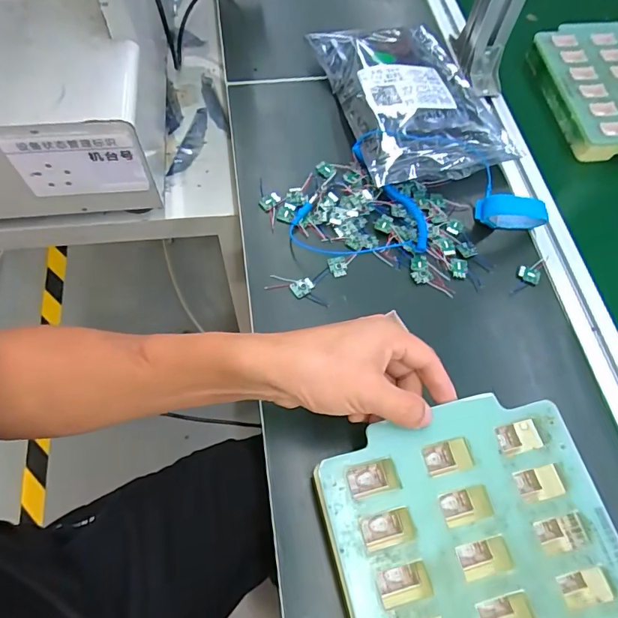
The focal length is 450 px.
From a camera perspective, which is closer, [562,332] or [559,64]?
[562,332]

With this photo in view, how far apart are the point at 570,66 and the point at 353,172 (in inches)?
13.35

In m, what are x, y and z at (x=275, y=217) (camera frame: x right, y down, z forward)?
(-0.034, -0.095, 0.465)

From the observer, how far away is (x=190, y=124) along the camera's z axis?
0.635 metres

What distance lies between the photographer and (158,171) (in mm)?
576

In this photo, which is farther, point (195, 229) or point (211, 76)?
point (211, 76)

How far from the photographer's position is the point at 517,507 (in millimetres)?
298

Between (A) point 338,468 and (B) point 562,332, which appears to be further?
(B) point 562,332

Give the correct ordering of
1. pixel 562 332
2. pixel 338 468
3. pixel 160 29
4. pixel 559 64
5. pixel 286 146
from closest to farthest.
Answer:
pixel 338 468 < pixel 562 332 < pixel 286 146 < pixel 559 64 < pixel 160 29

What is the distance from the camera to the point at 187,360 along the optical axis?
30.1cm

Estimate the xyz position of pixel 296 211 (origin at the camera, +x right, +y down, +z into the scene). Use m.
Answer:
(-0.013, -0.101, 0.465)

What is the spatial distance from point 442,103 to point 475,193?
10.9 centimetres

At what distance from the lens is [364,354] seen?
295 millimetres

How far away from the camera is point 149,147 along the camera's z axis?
2.000ft

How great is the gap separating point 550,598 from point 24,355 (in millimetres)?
374

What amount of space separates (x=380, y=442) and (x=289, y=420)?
0.369 ft

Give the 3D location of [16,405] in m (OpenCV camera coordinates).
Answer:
(-0.195, 0.064, 0.301)

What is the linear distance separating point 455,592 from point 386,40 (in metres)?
0.595

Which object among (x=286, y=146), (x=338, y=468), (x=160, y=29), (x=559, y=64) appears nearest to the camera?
(x=338, y=468)

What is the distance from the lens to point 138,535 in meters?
0.467

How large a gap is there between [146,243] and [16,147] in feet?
2.631

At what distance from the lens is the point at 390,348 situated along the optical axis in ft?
1.002

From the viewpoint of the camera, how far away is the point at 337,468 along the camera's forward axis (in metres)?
0.305
